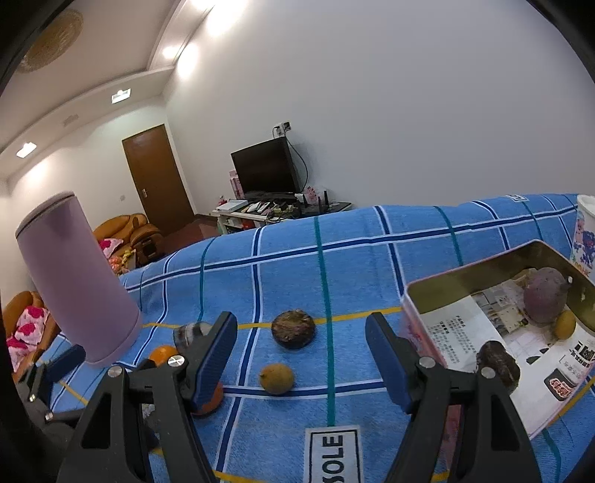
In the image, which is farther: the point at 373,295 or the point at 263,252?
the point at 263,252

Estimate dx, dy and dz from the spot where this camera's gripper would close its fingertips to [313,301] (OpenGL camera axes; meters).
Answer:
(0.013, -0.010, -0.105)

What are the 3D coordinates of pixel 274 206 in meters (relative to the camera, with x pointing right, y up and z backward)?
(-0.204, 0.395, -1.764)

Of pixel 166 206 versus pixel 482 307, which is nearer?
pixel 482 307

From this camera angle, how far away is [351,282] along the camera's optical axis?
0.232 metres

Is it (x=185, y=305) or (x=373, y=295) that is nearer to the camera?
(x=373, y=295)

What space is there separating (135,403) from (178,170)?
467.4 centimetres

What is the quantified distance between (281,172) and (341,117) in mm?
643

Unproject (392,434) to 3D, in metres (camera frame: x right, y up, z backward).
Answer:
(0.060, -0.117, -0.106)

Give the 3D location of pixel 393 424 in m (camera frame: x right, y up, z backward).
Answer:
(0.062, -0.113, -0.112)

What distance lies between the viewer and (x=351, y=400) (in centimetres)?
13.8

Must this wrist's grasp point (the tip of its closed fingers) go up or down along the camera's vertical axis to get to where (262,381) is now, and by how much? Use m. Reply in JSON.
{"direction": "down", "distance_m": 0.059}

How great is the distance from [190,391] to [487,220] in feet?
1.046

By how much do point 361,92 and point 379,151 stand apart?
374 mm

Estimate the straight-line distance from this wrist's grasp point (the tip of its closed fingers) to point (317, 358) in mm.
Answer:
75

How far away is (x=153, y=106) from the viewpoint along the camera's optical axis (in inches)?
117.86

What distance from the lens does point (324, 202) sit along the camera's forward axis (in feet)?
4.833

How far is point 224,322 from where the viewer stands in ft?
0.344

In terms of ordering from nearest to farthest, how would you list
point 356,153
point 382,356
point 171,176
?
point 382,356
point 356,153
point 171,176

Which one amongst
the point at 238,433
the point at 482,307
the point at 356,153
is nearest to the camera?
the point at 238,433

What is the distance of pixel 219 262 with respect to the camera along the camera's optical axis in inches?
11.09

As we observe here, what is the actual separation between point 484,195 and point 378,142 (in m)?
0.669

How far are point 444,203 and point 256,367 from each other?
1256 millimetres

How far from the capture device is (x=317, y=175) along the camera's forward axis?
63.50 inches

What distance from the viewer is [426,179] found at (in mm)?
1060

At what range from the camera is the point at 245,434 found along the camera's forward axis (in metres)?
0.127

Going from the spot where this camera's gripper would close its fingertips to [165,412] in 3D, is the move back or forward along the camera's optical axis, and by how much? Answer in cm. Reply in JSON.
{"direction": "back", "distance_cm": 8.0}
